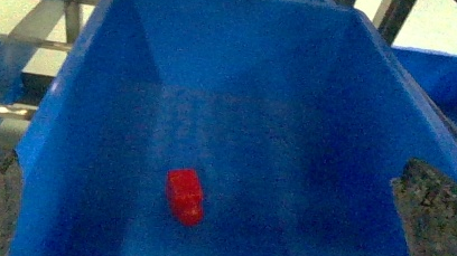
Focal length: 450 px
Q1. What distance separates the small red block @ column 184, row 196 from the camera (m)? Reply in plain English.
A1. Roughly 0.478 m.

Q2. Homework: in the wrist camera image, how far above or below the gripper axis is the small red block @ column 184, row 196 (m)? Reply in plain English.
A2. 0.292 m down in the wrist view.

